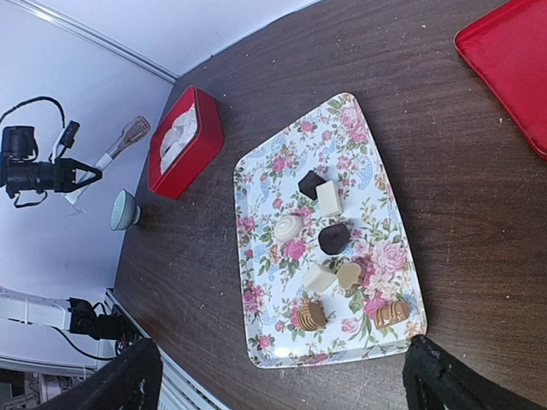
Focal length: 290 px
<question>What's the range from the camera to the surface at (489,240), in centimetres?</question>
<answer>19.9 cm.</answer>
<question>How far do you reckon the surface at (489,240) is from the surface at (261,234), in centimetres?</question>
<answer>27.0 cm.</answer>
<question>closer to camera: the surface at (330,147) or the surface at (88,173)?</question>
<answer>The surface at (330,147).</answer>
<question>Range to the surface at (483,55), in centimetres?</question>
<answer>23.1 cm.</answer>
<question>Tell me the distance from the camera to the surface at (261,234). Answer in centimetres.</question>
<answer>37.9 cm.</answer>
